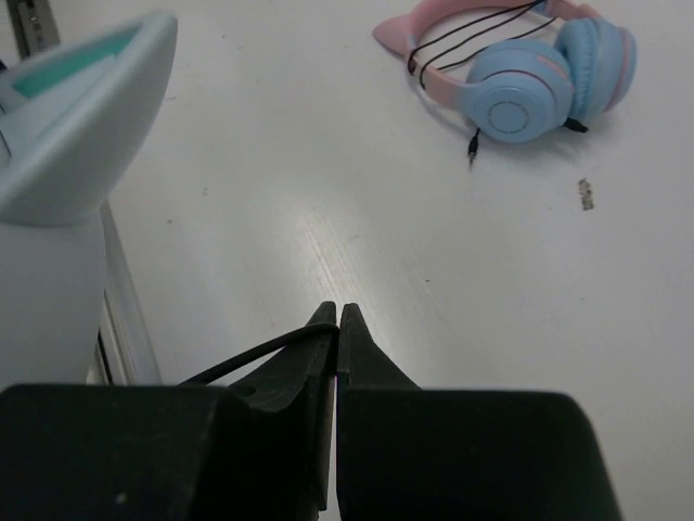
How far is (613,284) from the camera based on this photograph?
1.114 ft

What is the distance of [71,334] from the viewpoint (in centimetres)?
8.8

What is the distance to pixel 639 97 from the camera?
407 millimetres

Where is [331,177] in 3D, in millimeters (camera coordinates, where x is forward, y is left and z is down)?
(384, 23, -72)

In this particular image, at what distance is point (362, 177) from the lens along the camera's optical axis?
38.3 centimetres

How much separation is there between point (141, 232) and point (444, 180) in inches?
10.64

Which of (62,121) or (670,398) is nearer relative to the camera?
(62,121)

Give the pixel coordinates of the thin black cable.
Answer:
(255, 356)

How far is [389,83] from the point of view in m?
0.421

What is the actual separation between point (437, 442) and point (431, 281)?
1.048ft

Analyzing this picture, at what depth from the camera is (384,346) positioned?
32.7cm

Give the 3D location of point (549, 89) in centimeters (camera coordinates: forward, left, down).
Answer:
(32.8, -15.0, -13.0)

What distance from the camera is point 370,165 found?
387 mm

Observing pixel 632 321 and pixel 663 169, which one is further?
pixel 663 169

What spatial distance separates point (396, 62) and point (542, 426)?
45.3 centimetres

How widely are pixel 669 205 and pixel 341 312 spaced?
29.9 cm

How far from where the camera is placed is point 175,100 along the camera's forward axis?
42.2cm

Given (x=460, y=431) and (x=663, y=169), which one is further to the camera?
(x=663, y=169)
